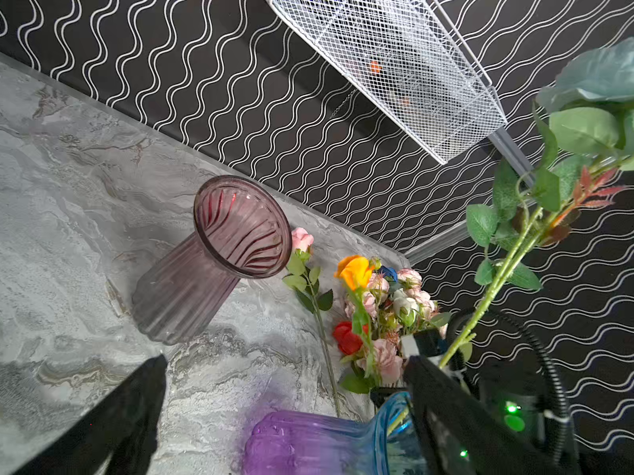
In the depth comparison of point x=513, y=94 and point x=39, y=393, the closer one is point x=39, y=393.
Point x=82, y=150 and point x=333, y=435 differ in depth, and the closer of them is point x=333, y=435.
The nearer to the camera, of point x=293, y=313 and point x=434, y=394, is point x=434, y=394.
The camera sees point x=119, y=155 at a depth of 39.5 cm.
